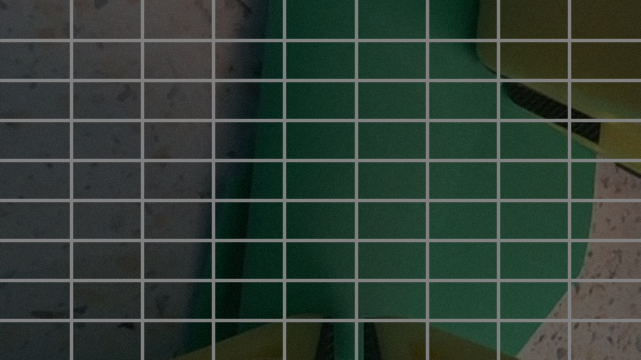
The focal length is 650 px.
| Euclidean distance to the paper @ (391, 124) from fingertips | 4 cm |
